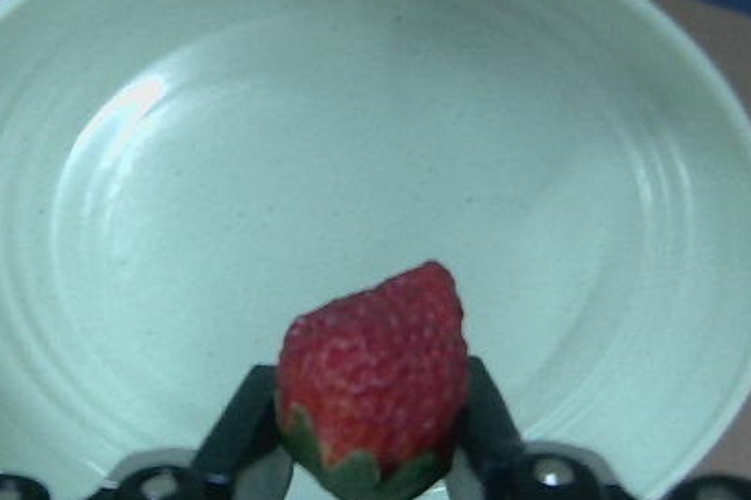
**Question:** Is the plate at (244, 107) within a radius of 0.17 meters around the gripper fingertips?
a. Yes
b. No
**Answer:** a

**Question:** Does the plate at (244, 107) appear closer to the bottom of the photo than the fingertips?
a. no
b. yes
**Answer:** a

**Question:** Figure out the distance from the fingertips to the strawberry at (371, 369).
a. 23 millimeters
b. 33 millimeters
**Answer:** b

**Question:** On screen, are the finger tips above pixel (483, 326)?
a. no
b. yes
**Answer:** a

